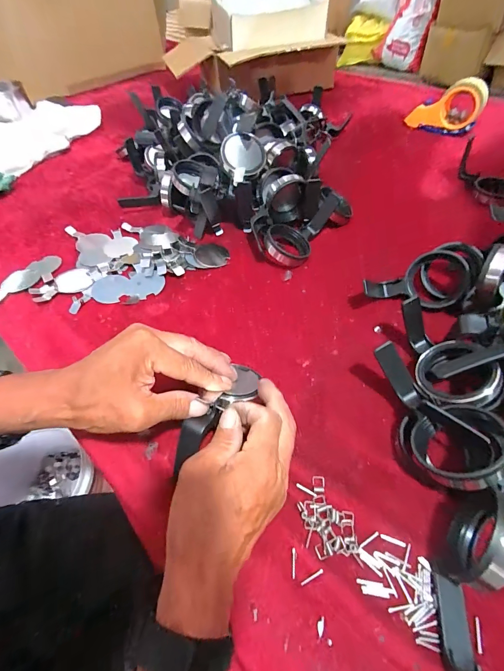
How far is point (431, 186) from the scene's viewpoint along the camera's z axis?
0.654 meters

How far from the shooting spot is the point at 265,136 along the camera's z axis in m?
0.565

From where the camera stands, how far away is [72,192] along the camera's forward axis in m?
0.691

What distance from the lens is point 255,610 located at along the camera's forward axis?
248 millimetres

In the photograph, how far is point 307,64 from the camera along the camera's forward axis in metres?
0.910

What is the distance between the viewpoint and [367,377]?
376 millimetres

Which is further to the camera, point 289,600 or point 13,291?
point 13,291

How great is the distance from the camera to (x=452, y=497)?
284 millimetres

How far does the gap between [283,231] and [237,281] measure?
0.361 feet

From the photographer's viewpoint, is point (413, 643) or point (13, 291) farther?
point (13, 291)

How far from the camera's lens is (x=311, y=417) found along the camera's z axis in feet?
1.121

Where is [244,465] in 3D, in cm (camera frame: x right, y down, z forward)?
(-0.6, 9.7, 24.0)

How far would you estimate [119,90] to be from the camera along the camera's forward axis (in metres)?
1.141

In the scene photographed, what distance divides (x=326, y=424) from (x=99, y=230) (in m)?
0.525

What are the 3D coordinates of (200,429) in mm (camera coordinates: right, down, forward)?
(-46, 84, 288)

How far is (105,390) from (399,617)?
0.925 feet

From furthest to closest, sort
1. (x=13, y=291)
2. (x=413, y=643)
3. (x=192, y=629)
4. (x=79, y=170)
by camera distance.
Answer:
(x=79, y=170) > (x=13, y=291) > (x=413, y=643) > (x=192, y=629)

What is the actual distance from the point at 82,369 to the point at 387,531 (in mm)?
293

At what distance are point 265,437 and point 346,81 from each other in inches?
48.28

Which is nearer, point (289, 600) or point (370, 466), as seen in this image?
point (289, 600)

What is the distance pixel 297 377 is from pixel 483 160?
776 millimetres

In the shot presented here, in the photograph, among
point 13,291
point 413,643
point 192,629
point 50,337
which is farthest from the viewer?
point 13,291

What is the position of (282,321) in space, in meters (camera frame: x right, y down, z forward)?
(0.041, -0.019, 0.436)
